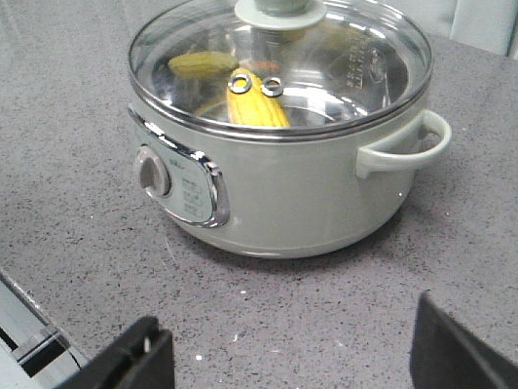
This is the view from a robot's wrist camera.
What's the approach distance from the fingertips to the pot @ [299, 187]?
~215 millimetres
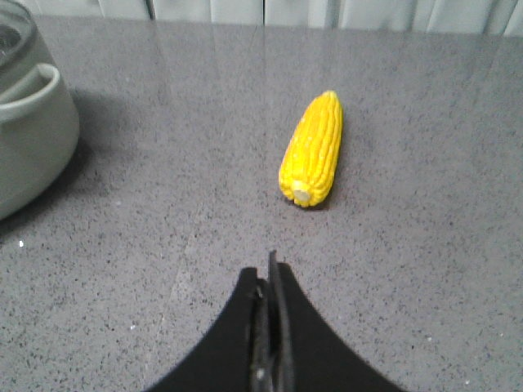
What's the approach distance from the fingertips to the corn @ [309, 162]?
~259 millimetres
